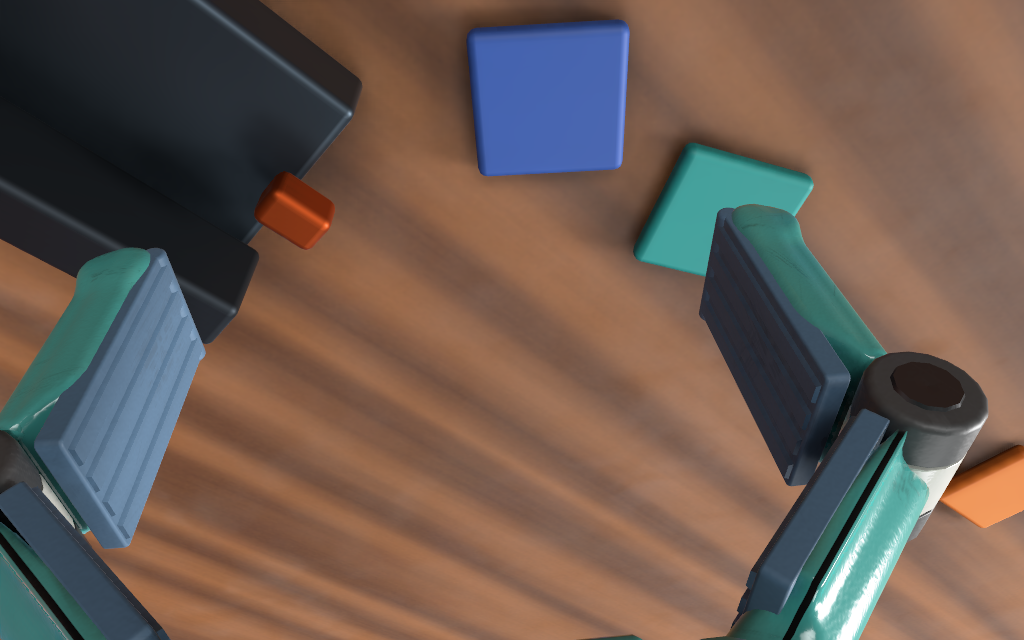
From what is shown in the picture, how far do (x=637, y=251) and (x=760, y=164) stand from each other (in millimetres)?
51

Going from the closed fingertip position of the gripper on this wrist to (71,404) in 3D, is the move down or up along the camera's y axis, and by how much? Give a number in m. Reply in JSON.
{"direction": "down", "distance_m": 0.019}

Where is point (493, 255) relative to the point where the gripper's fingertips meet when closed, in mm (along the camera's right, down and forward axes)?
(4, -17, 137)

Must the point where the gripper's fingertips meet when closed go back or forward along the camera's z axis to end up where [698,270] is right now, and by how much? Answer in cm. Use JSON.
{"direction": "forward", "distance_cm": 13.3}

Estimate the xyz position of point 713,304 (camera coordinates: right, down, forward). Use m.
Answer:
(0.038, -0.003, 0.137)

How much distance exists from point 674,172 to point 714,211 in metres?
0.021

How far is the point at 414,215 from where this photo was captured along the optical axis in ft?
0.854

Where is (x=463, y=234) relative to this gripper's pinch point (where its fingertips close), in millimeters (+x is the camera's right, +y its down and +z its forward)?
(-7, -24, 130)

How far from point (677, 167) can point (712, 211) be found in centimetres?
2.1

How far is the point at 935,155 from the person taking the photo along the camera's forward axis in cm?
24.8

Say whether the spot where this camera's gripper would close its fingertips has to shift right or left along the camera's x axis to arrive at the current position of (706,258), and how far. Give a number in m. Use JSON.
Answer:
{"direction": "right", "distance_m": 0.082}

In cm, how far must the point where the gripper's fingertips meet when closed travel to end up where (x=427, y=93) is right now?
11.5

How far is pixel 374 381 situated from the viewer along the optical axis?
12.49 inches

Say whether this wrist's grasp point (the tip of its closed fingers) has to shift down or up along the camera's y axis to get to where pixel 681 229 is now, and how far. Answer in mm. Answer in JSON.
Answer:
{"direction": "up", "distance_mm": 24}

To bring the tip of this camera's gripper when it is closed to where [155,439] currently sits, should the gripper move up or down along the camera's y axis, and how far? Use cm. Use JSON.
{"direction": "down", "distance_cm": 2.7}

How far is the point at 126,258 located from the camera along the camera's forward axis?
12.0 centimetres

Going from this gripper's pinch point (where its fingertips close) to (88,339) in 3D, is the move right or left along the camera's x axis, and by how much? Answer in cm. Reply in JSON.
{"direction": "left", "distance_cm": 5.0}

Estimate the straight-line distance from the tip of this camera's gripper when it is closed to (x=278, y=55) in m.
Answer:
0.104

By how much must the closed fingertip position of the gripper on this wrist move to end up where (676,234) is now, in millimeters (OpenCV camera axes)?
(70, -23, 122)

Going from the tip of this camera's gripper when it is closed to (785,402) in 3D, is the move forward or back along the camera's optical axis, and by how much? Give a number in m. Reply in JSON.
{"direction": "back", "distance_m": 0.026}
